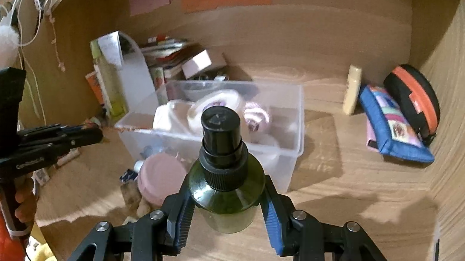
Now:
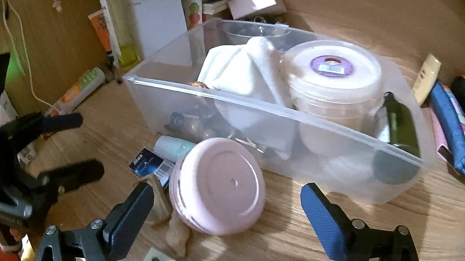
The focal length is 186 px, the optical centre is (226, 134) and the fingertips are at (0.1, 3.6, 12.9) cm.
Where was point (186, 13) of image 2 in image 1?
[153, 78]
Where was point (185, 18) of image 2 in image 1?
[153, 81]
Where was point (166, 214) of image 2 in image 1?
[138, 199]
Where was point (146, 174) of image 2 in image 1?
[128, 181]
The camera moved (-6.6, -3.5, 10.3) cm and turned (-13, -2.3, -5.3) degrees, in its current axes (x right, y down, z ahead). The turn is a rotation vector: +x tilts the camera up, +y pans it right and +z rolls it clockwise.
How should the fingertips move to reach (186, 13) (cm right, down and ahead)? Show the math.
Match in image 1: (153, 78)
Lens distortion: too large to triangulate
Depth by eye ≈ 23.1 cm
Right of the camera ≈ -6.0 cm
Down from the camera ≈ -18.2 cm
Offset = (right, down, depth) - fingertips = (-6.0, -18.2, 23.1) - (0.1, 3.6, 12.9) = (-6.1, -21.8, 10.2) cm
Between the fingers? no
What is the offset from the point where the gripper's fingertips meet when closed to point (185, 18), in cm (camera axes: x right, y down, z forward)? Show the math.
Match in image 1: (153, 81)
Lens distortion: too large to triangulate
Depth by eye ≈ 23.7 cm
Right of the camera ≈ -6.2 cm
Down from the camera ≈ -17.8 cm
Offset = (right, down, depth) - fingertips = (-6.2, -17.8, 23.7) - (0.1, 3.6, 12.9) = (-6.3, -21.4, 10.8) cm
Between the fingers? no
